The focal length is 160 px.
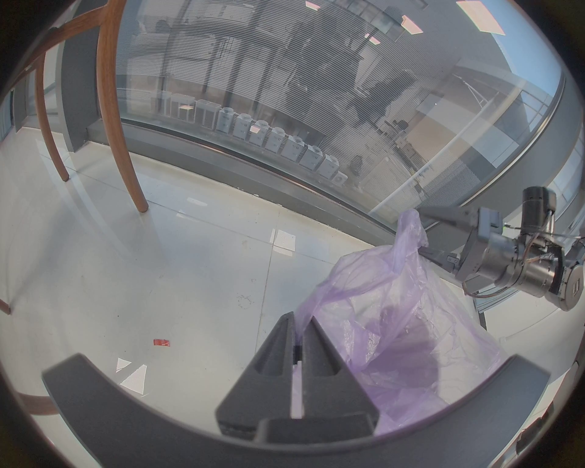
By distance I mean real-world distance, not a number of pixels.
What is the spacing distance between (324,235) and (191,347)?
1.405 feet

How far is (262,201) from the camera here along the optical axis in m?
0.425

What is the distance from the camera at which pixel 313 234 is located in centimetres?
45.9

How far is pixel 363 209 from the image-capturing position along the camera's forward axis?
1.896ft

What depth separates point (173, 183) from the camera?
0.319 metres

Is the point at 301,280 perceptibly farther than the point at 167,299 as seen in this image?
Yes

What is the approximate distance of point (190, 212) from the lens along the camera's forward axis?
0.311 metres

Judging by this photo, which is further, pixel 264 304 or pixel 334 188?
pixel 334 188

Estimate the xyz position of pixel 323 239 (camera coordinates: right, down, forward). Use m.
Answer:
(0.094, 0.016, 0.469)

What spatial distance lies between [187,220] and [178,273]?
0.383 ft

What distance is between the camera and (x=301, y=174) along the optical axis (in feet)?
1.581

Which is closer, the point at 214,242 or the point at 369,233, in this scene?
the point at 214,242

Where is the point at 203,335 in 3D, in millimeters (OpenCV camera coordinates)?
(-156, 176, 226)

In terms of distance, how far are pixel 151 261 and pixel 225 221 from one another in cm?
17.6

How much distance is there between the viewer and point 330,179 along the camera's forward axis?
50.4 centimetres

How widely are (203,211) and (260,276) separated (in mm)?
194

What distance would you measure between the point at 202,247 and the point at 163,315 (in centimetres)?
14.9

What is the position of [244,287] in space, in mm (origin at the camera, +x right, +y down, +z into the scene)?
(-95, 106, 300)

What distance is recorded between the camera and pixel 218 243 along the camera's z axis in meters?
0.314

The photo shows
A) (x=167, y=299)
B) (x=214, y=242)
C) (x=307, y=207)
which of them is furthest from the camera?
(x=307, y=207)

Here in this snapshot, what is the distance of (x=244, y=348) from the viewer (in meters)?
0.247

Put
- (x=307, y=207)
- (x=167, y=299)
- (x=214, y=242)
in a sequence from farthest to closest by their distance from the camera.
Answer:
(x=307, y=207), (x=214, y=242), (x=167, y=299)

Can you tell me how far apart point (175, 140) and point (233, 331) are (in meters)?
0.483
